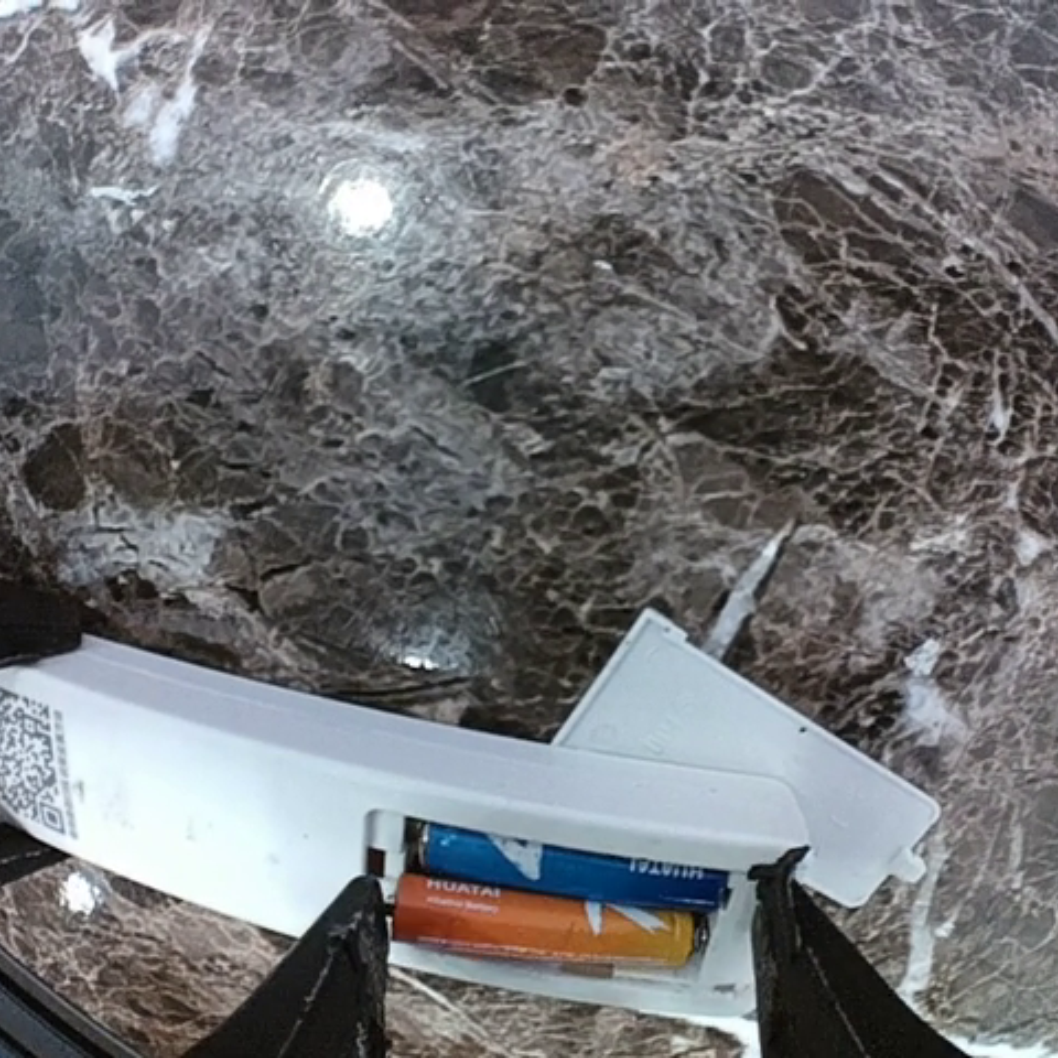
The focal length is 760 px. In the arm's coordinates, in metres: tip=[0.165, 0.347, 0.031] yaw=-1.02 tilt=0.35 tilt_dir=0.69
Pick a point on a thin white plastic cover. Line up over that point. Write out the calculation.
Thin white plastic cover: at (664, 704)
Spot straight below the gripper: (570, 911)
Offset right in the image ≈ 0.013 m
Offset up in the image ≈ 0.024 m
Image right, in the arm's axes = (cos(yaw), sin(yaw)) = (cos(-1.02), sin(-1.02)) = (0.523, -0.852)
Image up, in the arm's axes = (-sin(yaw), cos(yaw)) = (0.852, 0.523)
Move = offset right × image right + offset up × image up = 0.013 × (0.523, -0.852) + 0.024 × (0.852, 0.523) = (0.027, 0.001) m
Target = tip + move = (0.165, 0.347) + (0.027, 0.001) = (0.192, 0.348) m
Length of the move = √(0.027² + 0.001²) = 0.027 m
Lined up before moving (within 0.02 m)? 0.027 ≥ 0.02, so no
